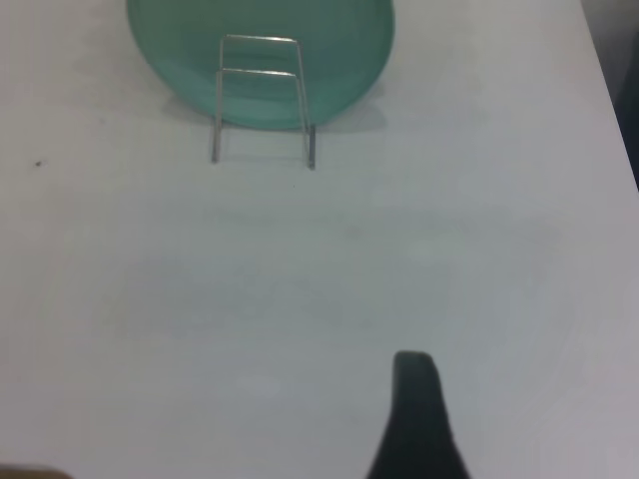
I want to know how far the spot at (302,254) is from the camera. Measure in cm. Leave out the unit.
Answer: 48.2
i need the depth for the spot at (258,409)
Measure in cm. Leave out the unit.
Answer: 41.9
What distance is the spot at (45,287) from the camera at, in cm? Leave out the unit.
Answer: 46.2
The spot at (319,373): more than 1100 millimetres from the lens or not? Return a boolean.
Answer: false
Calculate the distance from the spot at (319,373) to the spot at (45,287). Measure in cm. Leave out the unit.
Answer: 21.7
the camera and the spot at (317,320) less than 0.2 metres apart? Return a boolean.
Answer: false
